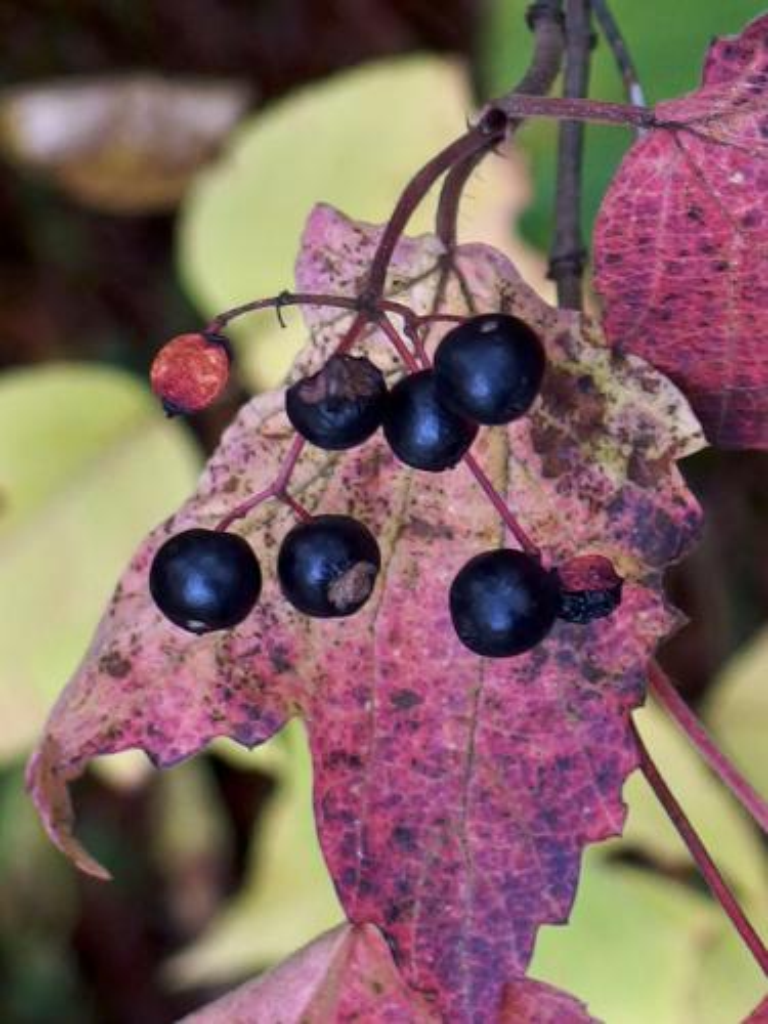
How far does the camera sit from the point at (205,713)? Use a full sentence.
Along the camera's viewing axis, the point at (205,713) is 184 millimetres out.
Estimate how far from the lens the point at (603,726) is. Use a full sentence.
Along the camera's viewing axis, the point at (603,726) is 178 millimetres out.
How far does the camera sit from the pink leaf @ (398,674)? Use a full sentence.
From the lens, the pink leaf @ (398,674) is about 184 millimetres away.
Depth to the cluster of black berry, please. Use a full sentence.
The cluster of black berry appears at a camera distance of 167 millimetres.
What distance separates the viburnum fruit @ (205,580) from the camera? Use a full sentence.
From the lens, the viburnum fruit @ (205,580) is about 172 millimetres away.
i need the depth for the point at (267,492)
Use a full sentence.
Seen from the camera, the point at (267,492) lies at a depth of 181 millimetres.
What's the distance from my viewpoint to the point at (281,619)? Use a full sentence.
From the viewpoint of this photo, the point at (281,619) is 187 millimetres away.
